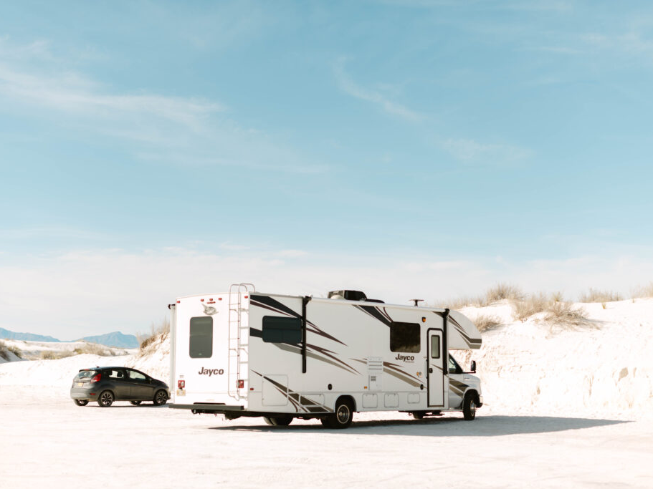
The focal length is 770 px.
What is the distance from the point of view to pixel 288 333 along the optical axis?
56.8 ft

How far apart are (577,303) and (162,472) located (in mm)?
28134

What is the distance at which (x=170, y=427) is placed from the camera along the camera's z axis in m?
17.9

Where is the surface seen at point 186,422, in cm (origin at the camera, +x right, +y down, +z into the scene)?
(-361, 459, 1975)

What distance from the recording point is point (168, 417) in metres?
21.6

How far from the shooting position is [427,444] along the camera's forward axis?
579 inches

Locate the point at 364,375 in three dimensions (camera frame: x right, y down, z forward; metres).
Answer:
(0.93, 3.21, 18.71)

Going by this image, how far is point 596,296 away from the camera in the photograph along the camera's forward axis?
3694 centimetres

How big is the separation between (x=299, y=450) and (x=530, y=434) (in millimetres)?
6576

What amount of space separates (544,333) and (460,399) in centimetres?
1137

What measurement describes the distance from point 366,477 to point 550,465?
3377 mm

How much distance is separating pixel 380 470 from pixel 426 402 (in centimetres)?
926

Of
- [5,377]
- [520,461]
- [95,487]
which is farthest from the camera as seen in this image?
[5,377]

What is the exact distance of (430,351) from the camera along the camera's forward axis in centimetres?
2037

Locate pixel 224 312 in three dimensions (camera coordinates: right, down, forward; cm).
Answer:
(-227, 152, 1703)

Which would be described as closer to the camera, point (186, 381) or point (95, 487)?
point (95, 487)

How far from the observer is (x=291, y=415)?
1746 cm

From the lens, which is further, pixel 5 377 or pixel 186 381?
pixel 5 377

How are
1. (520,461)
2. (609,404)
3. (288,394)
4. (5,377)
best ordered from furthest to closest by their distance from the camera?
(5,377) → (609,404) → (288,394) → (520,461)

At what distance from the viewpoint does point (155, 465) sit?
11295 millimetres

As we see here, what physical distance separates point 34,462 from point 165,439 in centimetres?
375

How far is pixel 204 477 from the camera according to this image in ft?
33.6

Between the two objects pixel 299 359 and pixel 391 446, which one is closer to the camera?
pixel 391 446
